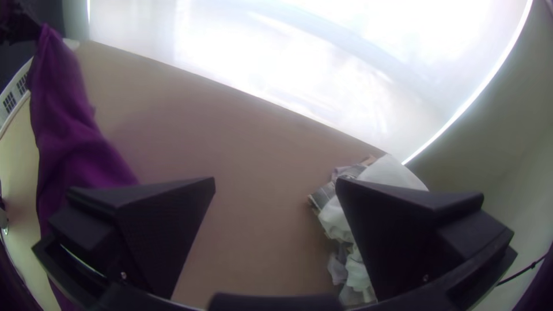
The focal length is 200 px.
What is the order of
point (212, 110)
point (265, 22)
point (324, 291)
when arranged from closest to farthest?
point (324, 291), point (212, 110), point (265, 22)

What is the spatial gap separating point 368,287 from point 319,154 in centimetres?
31.5

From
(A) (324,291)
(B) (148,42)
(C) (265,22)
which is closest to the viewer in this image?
(A) (324,291)

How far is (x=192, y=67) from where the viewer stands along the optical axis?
2.514 feet

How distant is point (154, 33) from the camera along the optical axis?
2.213 feet

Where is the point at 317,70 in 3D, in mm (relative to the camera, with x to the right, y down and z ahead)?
(140, -212, 651)

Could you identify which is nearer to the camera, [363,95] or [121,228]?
[121,228]

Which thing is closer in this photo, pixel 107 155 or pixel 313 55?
pixel 107 155

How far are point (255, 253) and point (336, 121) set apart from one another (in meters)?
0.613

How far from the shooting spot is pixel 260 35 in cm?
61.7

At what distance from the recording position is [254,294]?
9.14 inches

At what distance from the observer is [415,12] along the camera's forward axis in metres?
0.401

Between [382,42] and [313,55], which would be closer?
[382,42]

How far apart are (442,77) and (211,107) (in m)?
0.753

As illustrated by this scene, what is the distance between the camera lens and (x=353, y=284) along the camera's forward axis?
22.1cm

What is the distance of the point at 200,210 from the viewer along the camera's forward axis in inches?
3.47

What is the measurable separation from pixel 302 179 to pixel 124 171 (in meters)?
0.356

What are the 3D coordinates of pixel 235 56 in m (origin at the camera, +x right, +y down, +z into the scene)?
(-0.156, -0.284, 0.692)

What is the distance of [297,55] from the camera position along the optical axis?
0.633 m

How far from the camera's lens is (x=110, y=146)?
0.968 ft

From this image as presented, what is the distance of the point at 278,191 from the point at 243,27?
0.543 m

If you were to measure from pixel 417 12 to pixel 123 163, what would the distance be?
2.733 feet

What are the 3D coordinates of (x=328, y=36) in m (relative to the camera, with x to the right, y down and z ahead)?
(0.162, -0.301, 0.559)
